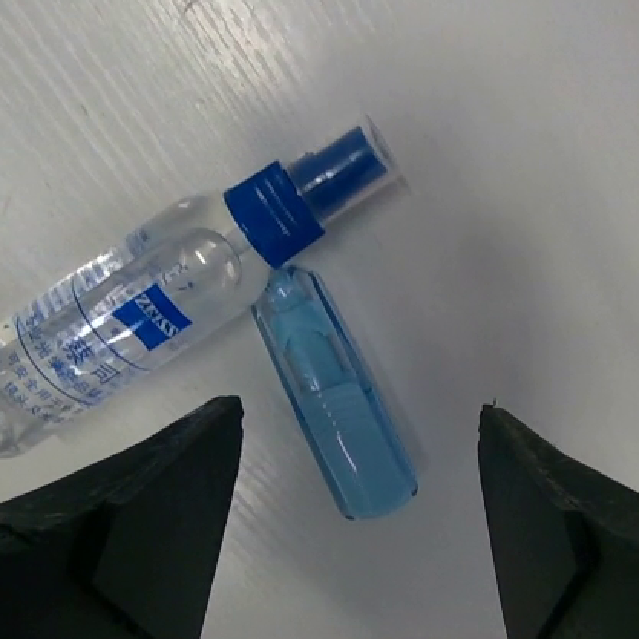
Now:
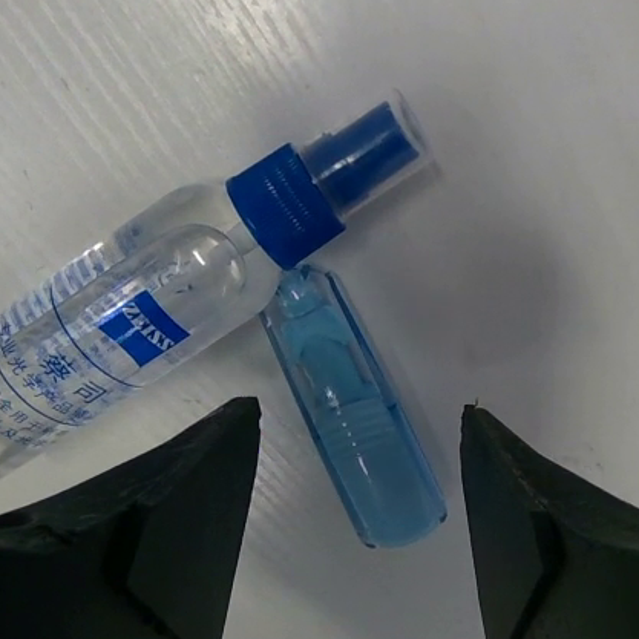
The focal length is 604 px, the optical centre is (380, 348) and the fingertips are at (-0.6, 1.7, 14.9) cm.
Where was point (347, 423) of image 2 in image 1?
[327, 405]
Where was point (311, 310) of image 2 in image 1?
[296, 304]
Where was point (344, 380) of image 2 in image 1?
[324, 367]
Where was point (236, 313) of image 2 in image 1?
[231, 306]
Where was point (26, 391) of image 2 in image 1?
[50, 372]
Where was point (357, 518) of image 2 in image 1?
[338, 493]
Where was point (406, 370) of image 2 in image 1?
[380, 359]
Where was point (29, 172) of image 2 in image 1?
[52, 185]
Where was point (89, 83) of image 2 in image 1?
[105, 109]
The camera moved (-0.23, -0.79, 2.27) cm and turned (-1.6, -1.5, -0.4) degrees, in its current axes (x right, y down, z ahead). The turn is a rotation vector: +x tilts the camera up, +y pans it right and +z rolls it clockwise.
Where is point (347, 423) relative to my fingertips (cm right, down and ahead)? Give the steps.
In image 1: (327, 405)
Lens distortion: small
Corrected for the turn = (327, 405) rotated by (1.6, 1.5, 0.4) degrees = (343, 388)
Shift in y = 388 - 423 = -35 px
Pixels from centre = 388 - 348 = 40 px
Depth = (focal length * move down - pixels from centre * move ahead) / shift = (604 * (-0.79) - 40 * 2.27) / (-35) = (-477.16 - 90.8) / (-35) = -567.96 / (-35) = 16.2 cm
Right of the camera = (x - centre x) * depth / focal length = (347 - 380) * 16.2 / 604 = -0.9 cm
Down from the camera = (y - centre y) * depth / focal length = (423 - 348) * 16.2 / 604 = 2.0 cm
Offset = (right, down, depth) - fingertips = (-0.9, 2.0, 16.2) - (-0.6, 1.7, 14.9) = (-0.3, 0.3, 1.3) cm
Between the fingers? maybe
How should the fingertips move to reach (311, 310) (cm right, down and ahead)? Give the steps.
In image 1: (296, 304)
Lens distortion: small
Corrected for the turn = (296, 304) rotated by (1.6, 1.5, 0.4) degrees = (312, 287)
Shift in y = 287 - 310 = -23 px
Pixels from centre = 287 - 348 = -61 px
Depth = (focal length * move down - pixels from centre * move ahead) / shift = (604 * (-0.79) - (-61) * 2.27) / (-23) = (-477.16 - (-138.47)) / (-23) = -338.69 / (-23) = 14.7 cm
Right of the camera = (x - centre x) * depth / focal length = (311 - 380) * 14.7 / 604 = -1.7 cm
Down from the camera = (y - centre y) * depth / focal length = (310 - 348) * 14.7 / 604 = -0.9 cm
Offset = (right, down, depth) - fingertips = (-1.7, -0.9, 14.7) - (-0.6, 1.7, 14.9) = (-1.1, -2.6, -0.2) cm
Between the fingers? no
